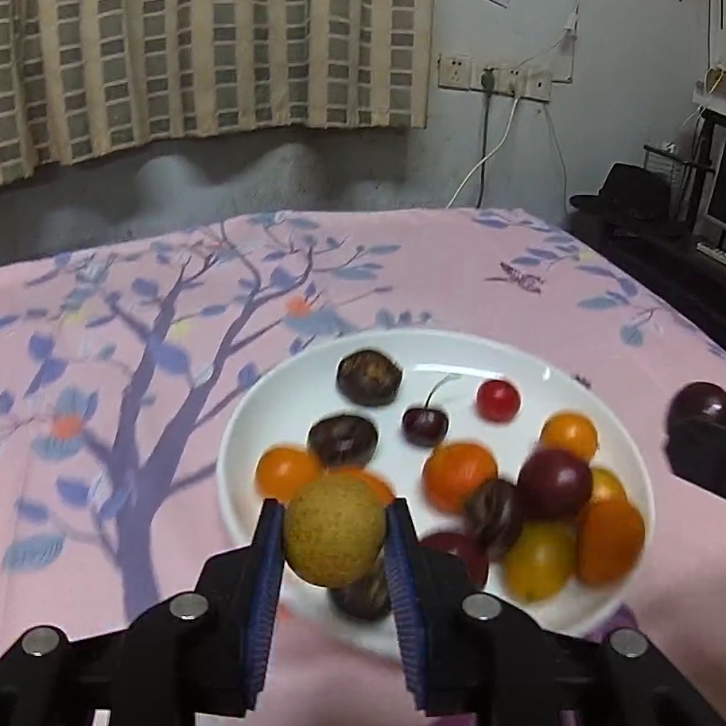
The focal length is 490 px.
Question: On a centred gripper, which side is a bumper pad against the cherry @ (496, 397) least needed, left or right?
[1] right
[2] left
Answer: [2] left

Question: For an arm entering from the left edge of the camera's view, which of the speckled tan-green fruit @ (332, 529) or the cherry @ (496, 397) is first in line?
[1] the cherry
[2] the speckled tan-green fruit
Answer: [2] the speckled tan-green fruit

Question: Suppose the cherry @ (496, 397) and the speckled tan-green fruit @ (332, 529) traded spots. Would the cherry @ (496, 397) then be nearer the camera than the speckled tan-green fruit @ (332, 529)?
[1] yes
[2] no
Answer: [1] yes

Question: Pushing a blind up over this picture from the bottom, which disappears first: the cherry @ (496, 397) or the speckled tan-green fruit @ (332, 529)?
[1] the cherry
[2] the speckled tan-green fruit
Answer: [2] the speckled tan-green fruit

